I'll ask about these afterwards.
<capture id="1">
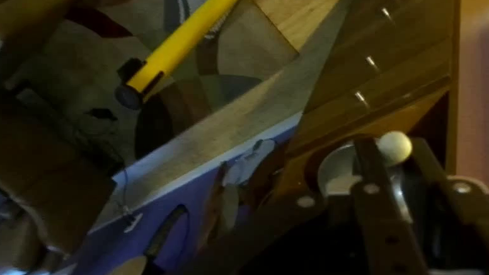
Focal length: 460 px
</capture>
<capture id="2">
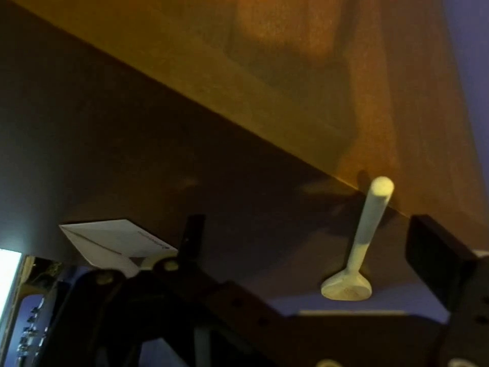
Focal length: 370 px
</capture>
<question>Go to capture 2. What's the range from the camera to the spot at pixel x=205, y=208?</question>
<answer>The camera is 25 centimeters from the spot at pixel x=205, y=208.</answer>
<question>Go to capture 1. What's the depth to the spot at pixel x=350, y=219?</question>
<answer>I'd say 13 centimeters.</answer>
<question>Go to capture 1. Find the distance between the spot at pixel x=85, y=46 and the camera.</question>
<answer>231 centimeters.</answer>
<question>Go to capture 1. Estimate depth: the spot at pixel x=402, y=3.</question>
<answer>The depth is 106 centimeters.</answer>
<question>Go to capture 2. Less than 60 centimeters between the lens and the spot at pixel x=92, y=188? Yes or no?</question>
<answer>yes</answer>
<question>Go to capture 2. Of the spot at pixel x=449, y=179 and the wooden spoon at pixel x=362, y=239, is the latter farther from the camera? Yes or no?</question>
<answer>no</answer>
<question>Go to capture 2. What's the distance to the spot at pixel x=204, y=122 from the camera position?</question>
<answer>About 17 centimeters.</answer>
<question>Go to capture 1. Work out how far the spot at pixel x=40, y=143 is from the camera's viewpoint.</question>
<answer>I'd estimate 249 centimeters.</answer>
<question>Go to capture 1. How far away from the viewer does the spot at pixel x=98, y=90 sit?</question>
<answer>The depth is 247 centimeters.</answer>
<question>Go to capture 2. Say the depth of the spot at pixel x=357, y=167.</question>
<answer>About 23 centimeters from the camera.</answer>
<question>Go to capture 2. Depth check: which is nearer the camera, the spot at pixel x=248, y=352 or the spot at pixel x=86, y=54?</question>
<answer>That's the spot at pixel x=248, y=352.</answer>
